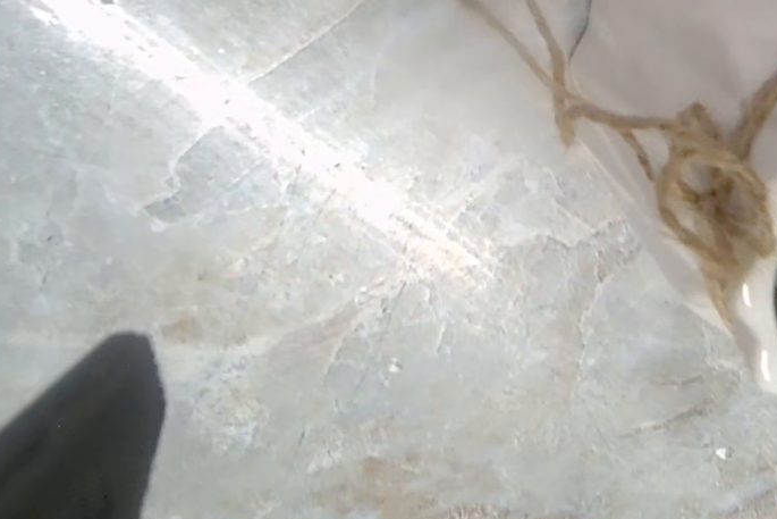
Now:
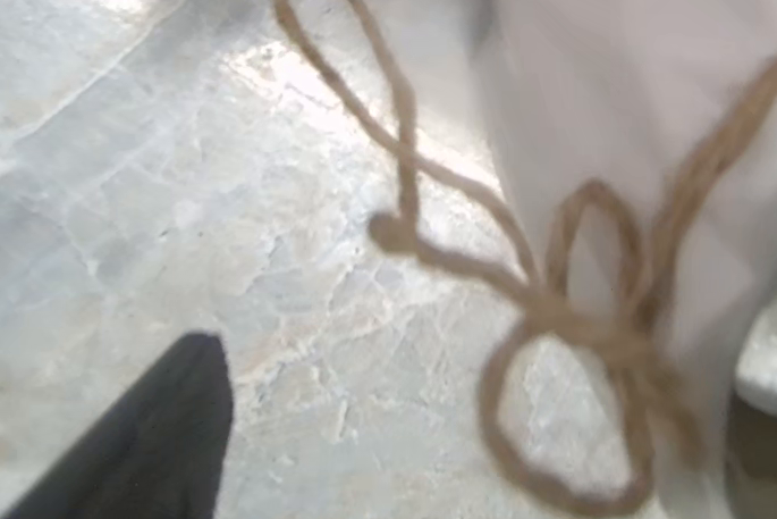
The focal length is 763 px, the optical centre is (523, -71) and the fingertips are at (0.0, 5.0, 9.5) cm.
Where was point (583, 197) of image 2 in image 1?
[690, 113]
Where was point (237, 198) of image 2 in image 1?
[392, 142]
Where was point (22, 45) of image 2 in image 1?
[267, 11]
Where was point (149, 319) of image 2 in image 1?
[315, 233]
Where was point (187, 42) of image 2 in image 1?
[377, 20]
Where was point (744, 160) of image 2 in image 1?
out of view
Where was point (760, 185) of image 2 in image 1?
out of view
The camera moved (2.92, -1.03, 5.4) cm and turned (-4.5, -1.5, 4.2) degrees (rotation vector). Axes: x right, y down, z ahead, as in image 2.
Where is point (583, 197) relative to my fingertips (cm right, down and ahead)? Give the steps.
In image 1: (690, 113)
Lens distortion: small
Without the rotation = (690, 113) rotated by (4.5, 1.5, -4.2) degrees = (719, 38)
Parallax in y = 38 - 197 = -159 px
Pixels from centre = 38 - (-71) = 109 px
Depth = (focal length × move down - pixels from centre × move ahead) / parallax = (763 × (-1.03) - 109 × 5.4) / (-159) = (-785.89 - 588.6) / (-159) = -1374.49 / (-159) = 8.6 cm
Right of the camera ≈ 0.7 cm
Down from the camera ≈ 2.8 cm
From the fingertips = (right, down, depth) - fingertips = (0.7, 2.8, 8.6) - (0.0, 5.0, 9.5) = (0.7, -2.2, -0.9) cm
Between the fingers? no
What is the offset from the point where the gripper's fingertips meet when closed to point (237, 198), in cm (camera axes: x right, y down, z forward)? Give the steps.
In image 1: (392, 142)
Lens distortion: small
Without the rotation = (392, 142) rotated by (4.5, 1.5, -4.2) degrees = (428, 86)
Parallax in x = 428 - 237 = 191 px
Pixels from centre = 428 - 523 = -95 px
Depth = (focal length × move right - pixels from centre × move ahead) / parallax = (763 × 2.92 - (-95) × 5.4) / 191 = (2227.96 - (-513)) / 191 = 2740.96 / 191 = 14.4 cm
Right of the camera ≈ -5.3 cm
Down from the camera ≈ 4.7 cm
From the fingertips = (right, down, depth) - fingertips = (-5.3, 4.7, 14.4) - (0.0, 5.0, 9.5) = (-5.3, -0.3, 4.9) cm
Between the fingers? no
